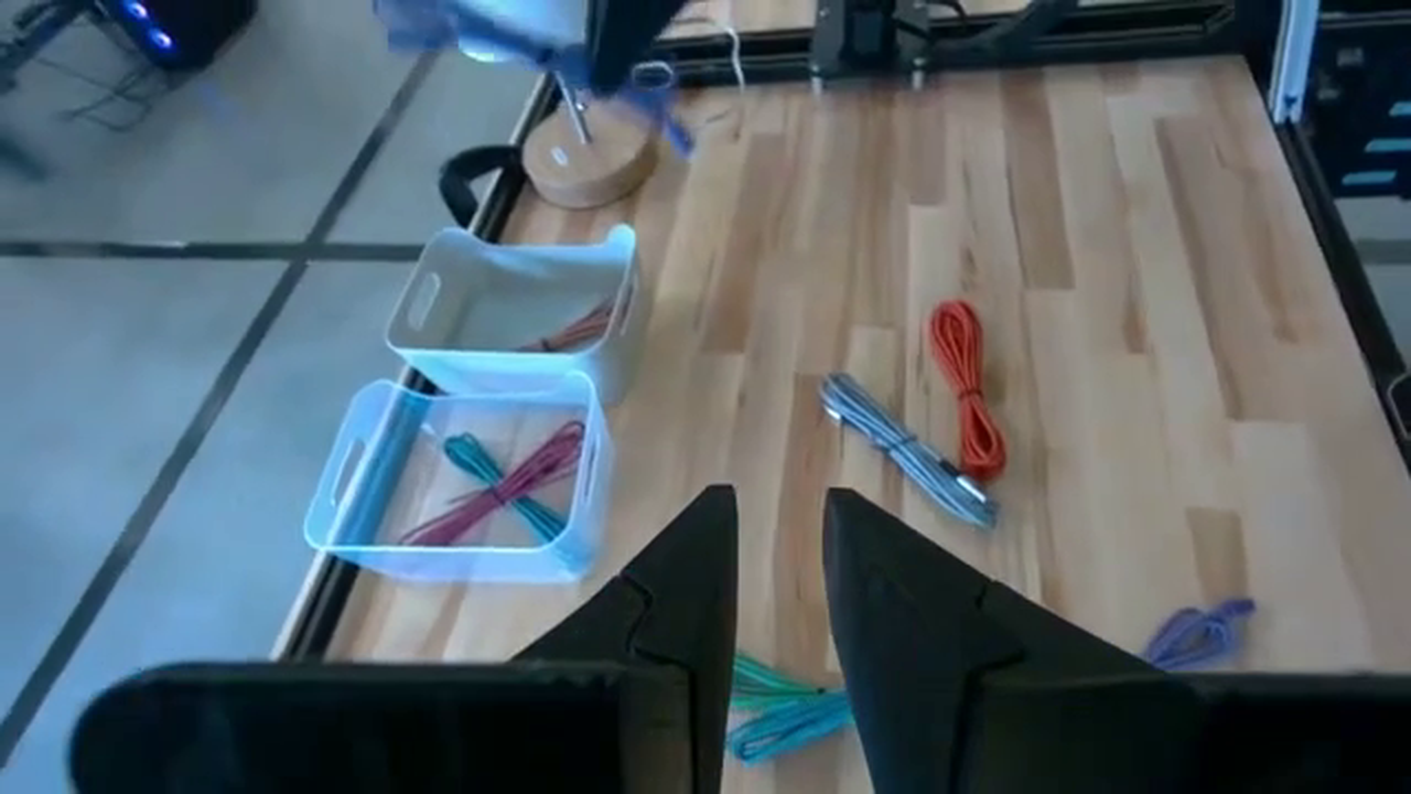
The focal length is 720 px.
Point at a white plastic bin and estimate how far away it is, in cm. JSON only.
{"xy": [492, 296], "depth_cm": 67.8}
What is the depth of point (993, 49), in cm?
74.5
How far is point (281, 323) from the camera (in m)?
2.026
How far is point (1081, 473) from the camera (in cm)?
49.5
